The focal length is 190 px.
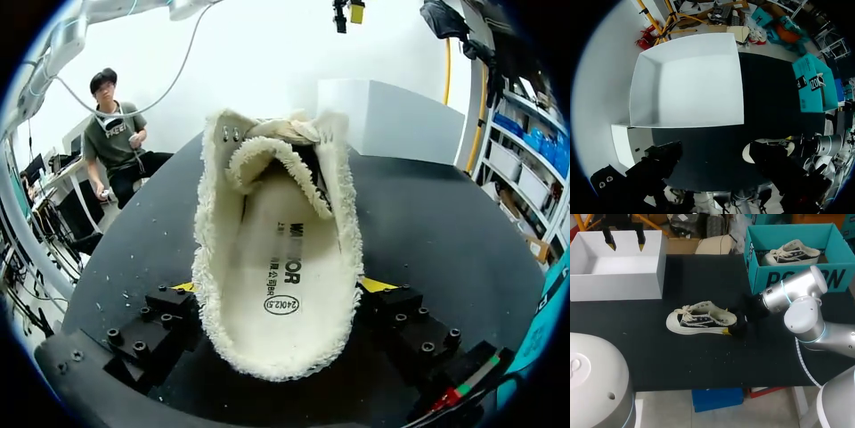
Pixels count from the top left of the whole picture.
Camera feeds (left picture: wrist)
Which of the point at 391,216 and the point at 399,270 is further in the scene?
the point at 391,216

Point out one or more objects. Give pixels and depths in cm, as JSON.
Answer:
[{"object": "shoe", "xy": [280, 204], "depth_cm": 14.2}, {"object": "printed insole", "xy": [273, 268], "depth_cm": 10.4}]

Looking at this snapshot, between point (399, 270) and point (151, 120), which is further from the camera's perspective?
point (151, 120)

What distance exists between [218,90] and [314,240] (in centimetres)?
148.1

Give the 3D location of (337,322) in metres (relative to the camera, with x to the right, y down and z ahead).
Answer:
(0.021, 0.046, 0.067)

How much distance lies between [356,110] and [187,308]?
375mm

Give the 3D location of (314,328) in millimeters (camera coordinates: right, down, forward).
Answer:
(13, 51, 70)

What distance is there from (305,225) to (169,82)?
5.535 feet

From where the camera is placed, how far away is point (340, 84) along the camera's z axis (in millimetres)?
349

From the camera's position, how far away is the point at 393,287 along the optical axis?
74 mm

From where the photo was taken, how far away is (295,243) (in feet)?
0.390

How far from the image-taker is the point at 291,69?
3.458 feet

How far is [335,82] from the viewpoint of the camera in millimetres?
377

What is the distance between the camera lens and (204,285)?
0.069 metres

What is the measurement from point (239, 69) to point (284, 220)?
56.26 inches

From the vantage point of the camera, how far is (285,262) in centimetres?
10.7

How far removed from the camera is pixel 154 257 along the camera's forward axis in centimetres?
13.5

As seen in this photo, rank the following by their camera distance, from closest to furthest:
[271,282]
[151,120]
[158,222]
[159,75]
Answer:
[271,282] → [158,222] → [159,75] → [151,120]
